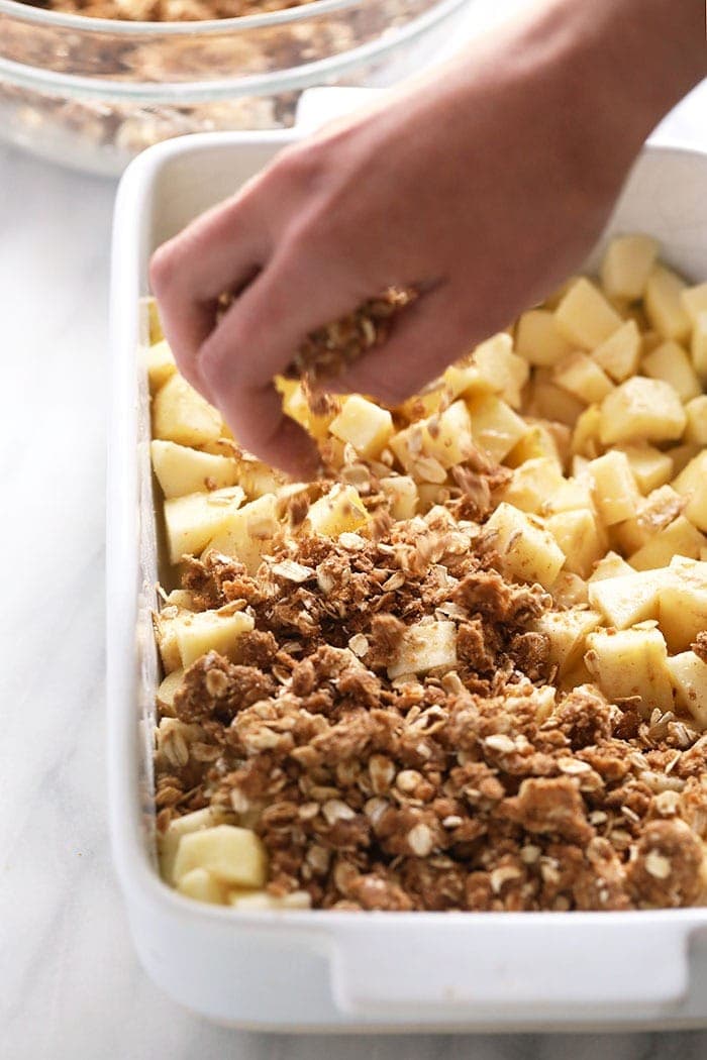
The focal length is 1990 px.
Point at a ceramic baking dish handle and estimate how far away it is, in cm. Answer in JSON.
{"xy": [511, 963], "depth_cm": 46.4}
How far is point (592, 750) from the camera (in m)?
0.531
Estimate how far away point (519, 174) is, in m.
0.450
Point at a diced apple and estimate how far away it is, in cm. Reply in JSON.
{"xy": [223, 855], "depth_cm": 49.7}
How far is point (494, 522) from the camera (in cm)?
60.2
